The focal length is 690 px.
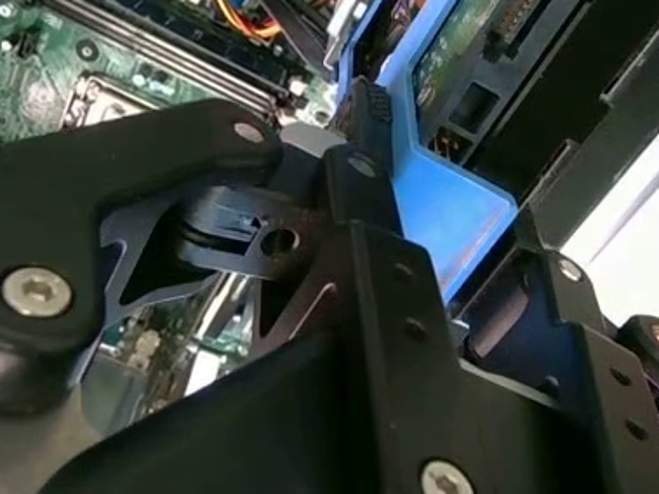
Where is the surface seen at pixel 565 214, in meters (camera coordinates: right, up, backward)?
(0.079, 0.011, -0.226)

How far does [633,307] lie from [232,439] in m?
0.455

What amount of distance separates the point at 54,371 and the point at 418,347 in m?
0.038

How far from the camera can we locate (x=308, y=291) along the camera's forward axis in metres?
0.100

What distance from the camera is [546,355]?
10.4cm

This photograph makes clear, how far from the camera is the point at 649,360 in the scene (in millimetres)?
110

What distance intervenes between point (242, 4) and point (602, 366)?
27.1 cm

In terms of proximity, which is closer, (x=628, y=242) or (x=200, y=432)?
(x=200, y=432)

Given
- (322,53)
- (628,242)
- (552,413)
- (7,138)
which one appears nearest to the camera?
(552,413)

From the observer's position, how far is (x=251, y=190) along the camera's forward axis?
0.104 meters

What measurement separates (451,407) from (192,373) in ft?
1.342

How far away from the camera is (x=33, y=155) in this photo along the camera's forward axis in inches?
3.34

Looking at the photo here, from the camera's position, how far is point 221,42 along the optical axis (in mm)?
350

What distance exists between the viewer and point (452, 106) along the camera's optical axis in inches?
6.10

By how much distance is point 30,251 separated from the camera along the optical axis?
0.240 ft

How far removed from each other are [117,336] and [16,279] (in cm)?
39.7

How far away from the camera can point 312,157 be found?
0.118 meters

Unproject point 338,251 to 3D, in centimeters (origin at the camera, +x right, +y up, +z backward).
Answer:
(0.1, -0.1, -9.5)

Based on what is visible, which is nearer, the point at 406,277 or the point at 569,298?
the point at 406,277

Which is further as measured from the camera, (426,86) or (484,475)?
(426,86)

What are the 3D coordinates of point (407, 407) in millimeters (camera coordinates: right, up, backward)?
(8, -16, -71)

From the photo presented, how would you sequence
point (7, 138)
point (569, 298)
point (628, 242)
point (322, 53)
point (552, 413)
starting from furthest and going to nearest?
point (628, 242)
point (7, 138)
point (322, 53)
point (569, 298)
point (552, 413)

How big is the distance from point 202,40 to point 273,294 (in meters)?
0.265
